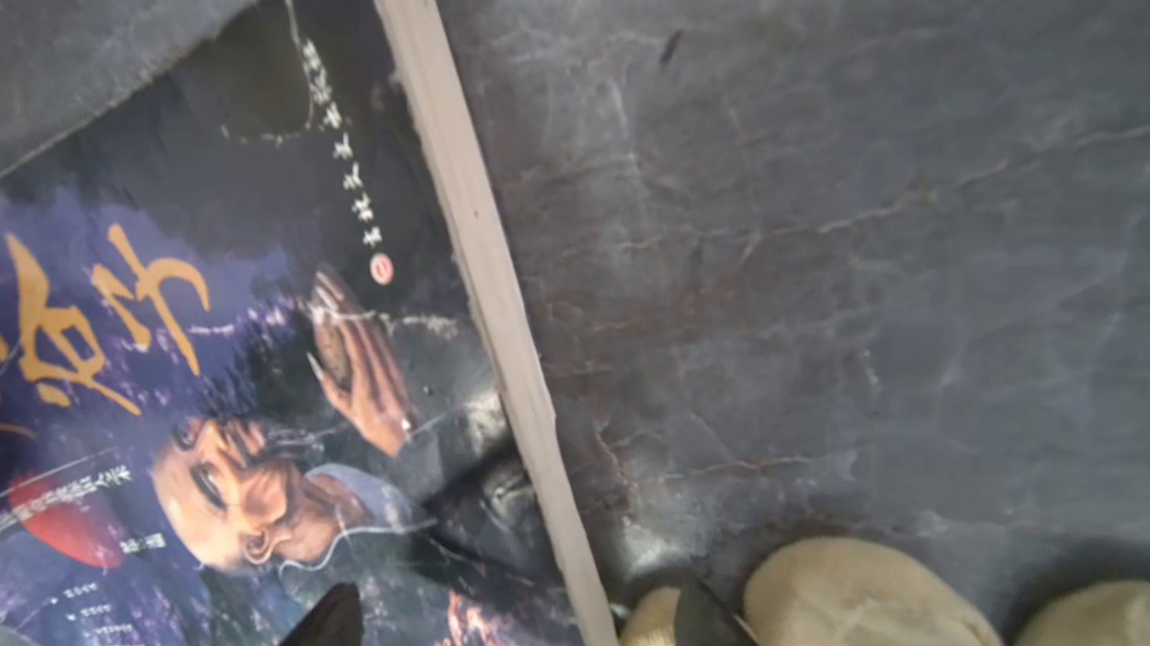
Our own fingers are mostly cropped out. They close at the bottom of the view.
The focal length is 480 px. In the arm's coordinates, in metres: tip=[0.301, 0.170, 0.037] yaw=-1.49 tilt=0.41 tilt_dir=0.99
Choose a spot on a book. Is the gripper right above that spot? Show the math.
Book: at (191, 397)
Going straight down, the gripper lands at: (516, 595)
Gap right in the picture: about -0.083 m
Gap up in the picture: about 0.031 m
Picture right, in the arm's axes = (cos(yaw), sin(yaw)) = (cos(-1.49), sin(-1.49)) = (0.081, -0.997)
Picture up, in the arm's axes = (-sin(yaw), cos(yaw)) = (0.997, 0.081)
Move = gap right * picture right + gap up * picture up = -0.083 * (0.081, -0.997) + 0.031 * (0.997, 0.081) = (0.024, 0.085) m
New position = tip + move = (0.301, 0.170) + (0.024, 0.085) = (0.325, 0.255) m
Distance to move = sqrt(0.024^2 + 0.085^2) = 0.088 m
Lined up (within 0.02 m)? 0.088 >= 0.02, so no
